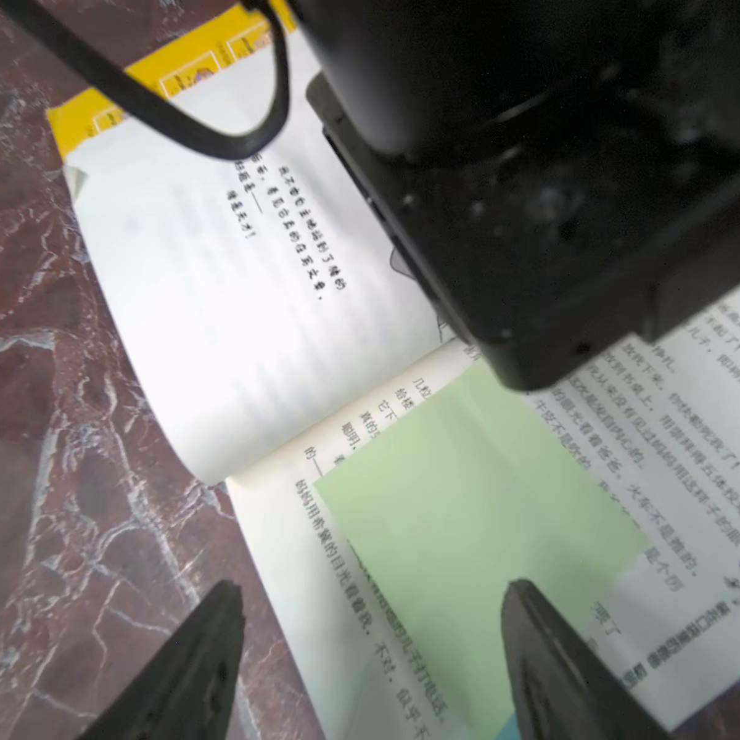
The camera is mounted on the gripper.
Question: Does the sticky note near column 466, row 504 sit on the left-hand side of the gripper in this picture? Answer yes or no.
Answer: No

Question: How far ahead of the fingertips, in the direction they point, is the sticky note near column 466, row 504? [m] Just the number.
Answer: 0.047

